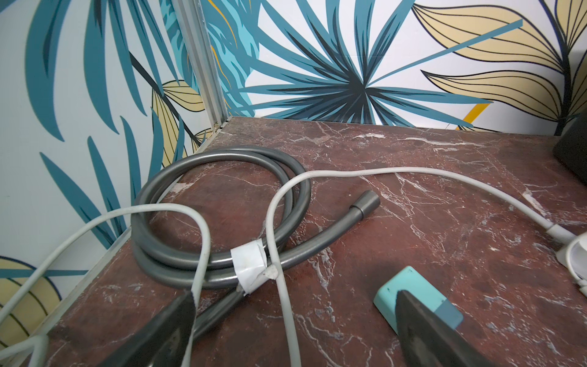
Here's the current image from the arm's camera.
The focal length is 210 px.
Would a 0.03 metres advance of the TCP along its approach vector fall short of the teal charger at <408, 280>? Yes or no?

yes

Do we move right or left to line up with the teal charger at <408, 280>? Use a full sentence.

To grasp the teal charger at <408, 280>, the jaws have to slide right.

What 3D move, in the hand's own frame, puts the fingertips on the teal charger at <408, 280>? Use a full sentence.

Using the gripper's own axes, the move from the fingertips to the teal charger at <408, 280> is 0.093 metres right, 0.053 metres down and 0.052 metres forward.

